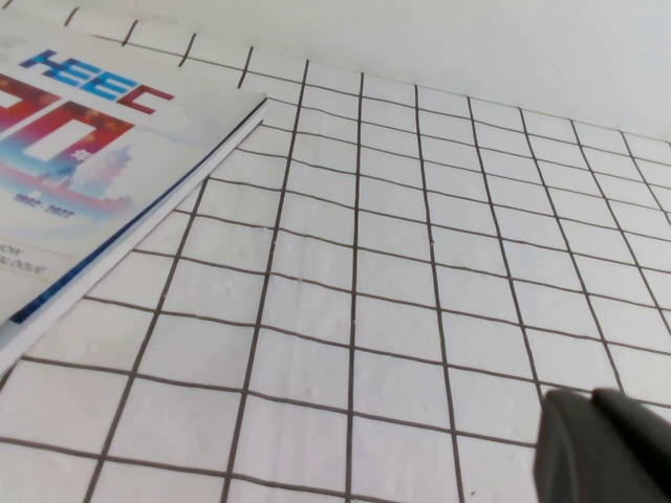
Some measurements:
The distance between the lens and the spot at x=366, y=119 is 50.1 cm.
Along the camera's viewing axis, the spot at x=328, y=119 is 48.7 cm out.
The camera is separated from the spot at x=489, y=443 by 28.8 cm.
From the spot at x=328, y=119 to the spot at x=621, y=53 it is 25.9 cm.
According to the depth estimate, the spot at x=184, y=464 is 24.9 cm from the camera.
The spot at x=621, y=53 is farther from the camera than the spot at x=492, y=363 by 20.7 cm.
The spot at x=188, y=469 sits 24.7 cm from the camera.
